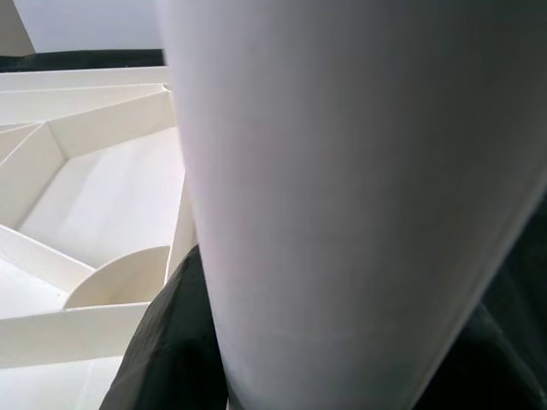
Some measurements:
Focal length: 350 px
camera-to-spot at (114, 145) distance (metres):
0.30
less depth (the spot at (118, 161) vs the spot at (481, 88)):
spot at (481, 88)
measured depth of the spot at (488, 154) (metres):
0.05
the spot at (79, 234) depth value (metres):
0.22
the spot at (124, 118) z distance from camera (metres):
0.31
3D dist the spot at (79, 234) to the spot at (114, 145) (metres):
0.11
